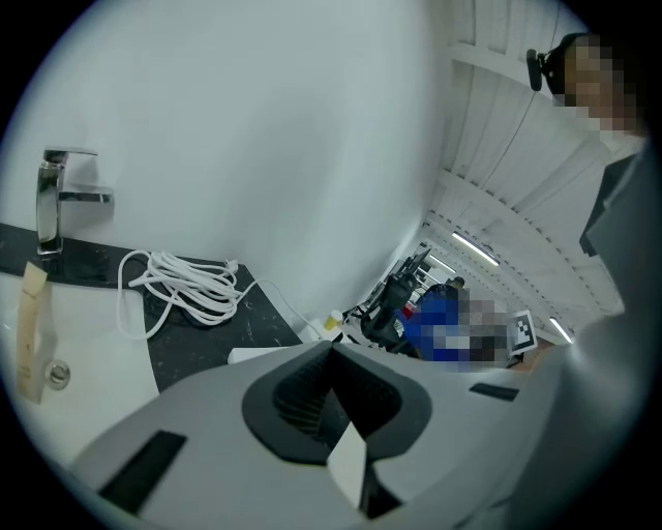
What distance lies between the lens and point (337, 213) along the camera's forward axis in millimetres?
1122

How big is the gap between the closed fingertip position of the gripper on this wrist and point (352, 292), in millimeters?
2475

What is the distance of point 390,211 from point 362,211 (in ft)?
2.231

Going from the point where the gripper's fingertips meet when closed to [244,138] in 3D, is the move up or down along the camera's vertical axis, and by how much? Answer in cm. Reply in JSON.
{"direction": "up", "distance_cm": 51.9}

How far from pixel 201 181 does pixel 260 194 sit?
9.90 inches

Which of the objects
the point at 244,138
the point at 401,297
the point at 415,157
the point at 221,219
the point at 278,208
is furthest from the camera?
the point at 401,297

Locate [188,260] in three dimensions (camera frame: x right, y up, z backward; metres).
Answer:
(-0.577, 0.023, -0.495)

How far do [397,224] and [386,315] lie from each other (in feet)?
4.714

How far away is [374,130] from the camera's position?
863mm

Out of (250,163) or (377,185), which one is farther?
(377,185)

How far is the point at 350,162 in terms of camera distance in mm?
899

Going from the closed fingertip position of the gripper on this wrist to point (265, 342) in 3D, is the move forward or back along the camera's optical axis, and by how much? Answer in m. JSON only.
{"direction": "forward", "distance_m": 0.315}

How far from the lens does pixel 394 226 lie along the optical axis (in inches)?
88.93

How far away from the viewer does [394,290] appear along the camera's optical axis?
2.380 meters

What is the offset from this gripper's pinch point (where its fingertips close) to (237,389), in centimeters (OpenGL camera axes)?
(-4.7, 0.2, 6.2)

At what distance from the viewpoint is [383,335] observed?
223.0 centimetres

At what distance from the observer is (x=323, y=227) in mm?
1091

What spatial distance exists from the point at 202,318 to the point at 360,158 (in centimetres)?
119.9

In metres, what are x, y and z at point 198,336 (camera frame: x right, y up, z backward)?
(-0.333, -0.176, -0.296)

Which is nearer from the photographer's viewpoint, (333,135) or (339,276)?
(333,135)

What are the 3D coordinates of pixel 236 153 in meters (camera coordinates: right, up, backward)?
(-0.356, 0.415, -0.448)

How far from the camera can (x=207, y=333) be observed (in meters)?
0.320

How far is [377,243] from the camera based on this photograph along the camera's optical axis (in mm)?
2102

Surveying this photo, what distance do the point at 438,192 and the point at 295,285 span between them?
4113mm

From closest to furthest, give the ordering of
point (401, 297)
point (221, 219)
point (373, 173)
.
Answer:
1. point (221, 219)
2. point (373, 173)
3. point (401, 297)

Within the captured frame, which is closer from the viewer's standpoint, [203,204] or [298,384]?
[298,384]

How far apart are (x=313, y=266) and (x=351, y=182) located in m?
0.708
